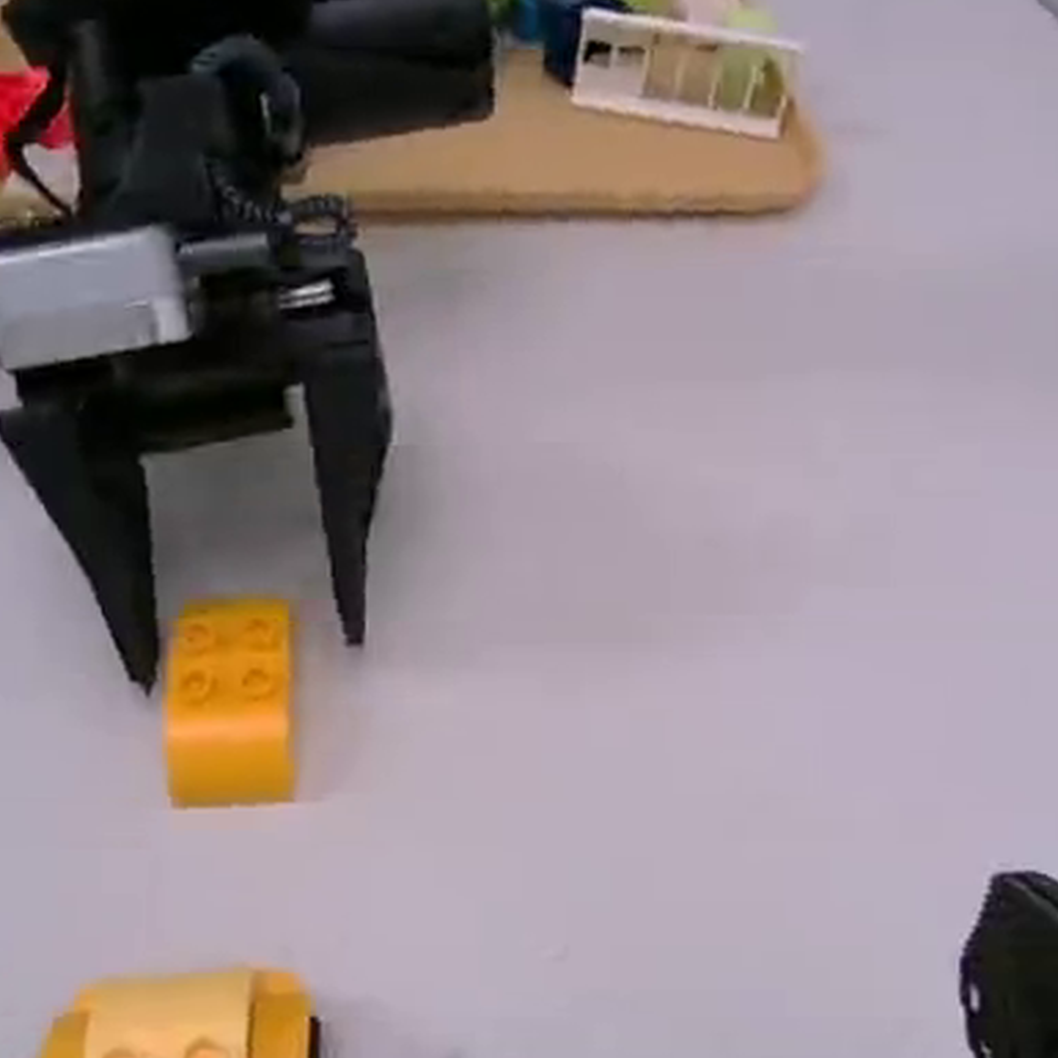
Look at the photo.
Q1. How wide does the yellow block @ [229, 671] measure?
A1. Roughly 33 millimeters.

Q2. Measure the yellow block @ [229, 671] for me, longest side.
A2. Roughly 54 millimeters.

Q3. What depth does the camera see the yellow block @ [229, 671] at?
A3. Roughly 285 millimeters.

